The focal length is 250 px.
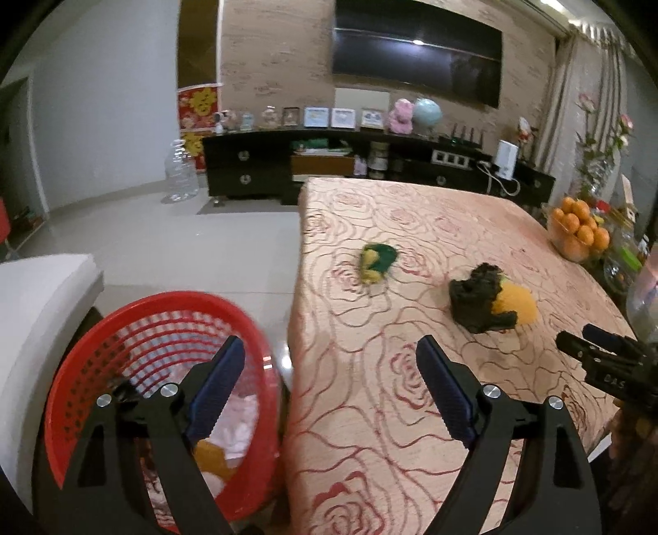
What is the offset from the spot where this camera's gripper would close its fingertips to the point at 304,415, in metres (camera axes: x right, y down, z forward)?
(-0.020, 0.078, 0.051)

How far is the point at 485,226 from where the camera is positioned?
48.0 cm

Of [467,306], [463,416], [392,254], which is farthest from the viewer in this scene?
[392,254]

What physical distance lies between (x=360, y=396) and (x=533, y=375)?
0.203m

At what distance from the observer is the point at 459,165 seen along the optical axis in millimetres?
1254

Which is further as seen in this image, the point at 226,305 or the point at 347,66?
the point at 347,66

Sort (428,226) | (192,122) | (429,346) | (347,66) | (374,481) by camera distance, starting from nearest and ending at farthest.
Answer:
(429,346) < (374,481) < (428,226) < (347,66) < (192,122)

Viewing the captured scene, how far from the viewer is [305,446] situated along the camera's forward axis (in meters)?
0.160

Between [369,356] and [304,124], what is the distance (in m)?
1.337

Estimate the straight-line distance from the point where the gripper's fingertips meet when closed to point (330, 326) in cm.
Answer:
12.9

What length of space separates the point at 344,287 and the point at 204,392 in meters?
0.244

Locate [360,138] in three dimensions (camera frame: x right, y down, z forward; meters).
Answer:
(0.167, -0.730, 1.229)

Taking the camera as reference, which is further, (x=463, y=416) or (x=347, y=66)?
(x=347, y=66)

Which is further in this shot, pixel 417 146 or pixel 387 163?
pixel 387 163

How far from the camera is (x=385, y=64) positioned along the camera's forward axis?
3.796 ft

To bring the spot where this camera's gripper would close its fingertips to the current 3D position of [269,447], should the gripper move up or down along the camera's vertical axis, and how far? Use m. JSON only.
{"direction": "down", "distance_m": 0.046}

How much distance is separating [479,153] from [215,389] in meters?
1.666

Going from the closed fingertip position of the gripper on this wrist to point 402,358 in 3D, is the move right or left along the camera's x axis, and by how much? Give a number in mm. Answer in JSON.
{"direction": "right", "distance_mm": 71}

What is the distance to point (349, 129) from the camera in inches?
48.02

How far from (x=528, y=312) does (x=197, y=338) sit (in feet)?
1.270

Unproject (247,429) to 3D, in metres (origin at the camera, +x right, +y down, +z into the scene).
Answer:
(-0.066, 0.125, 0.171)

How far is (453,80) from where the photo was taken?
1193mm

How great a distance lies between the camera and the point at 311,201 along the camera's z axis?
0.504 meters

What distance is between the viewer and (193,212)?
137.8 centimetres

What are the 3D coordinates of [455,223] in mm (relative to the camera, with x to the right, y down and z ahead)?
(262, -105, 475)

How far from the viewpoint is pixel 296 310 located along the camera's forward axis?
284 mm

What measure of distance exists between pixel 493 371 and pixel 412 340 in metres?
0.099
